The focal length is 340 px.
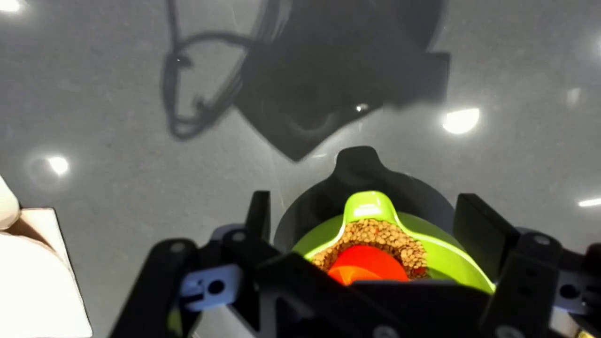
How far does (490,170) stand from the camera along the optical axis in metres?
0.319

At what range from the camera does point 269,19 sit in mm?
284

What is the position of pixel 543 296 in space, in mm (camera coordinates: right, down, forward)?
(58, 31, 83)

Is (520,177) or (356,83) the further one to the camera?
(520,177)

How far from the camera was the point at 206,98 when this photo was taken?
1.009 ft

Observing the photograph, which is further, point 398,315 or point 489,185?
point 489,185

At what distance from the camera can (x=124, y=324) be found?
7.8cm

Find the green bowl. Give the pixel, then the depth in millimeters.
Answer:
[443, 258], 316 millimeters

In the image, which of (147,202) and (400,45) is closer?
(400,45)

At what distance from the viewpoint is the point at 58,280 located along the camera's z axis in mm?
373

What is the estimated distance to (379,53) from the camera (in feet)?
0.951

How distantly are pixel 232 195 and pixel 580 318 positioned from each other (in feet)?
0.910

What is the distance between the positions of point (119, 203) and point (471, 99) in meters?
0.347

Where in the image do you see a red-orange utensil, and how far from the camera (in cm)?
[373,259], 30.7 cm

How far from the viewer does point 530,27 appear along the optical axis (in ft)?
0.911

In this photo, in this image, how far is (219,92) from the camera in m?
0.305

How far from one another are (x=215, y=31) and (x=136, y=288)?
0.818ft

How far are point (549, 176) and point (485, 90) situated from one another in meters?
0.105

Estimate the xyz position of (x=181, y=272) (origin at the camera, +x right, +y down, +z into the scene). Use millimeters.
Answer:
(-33, 29, 96)
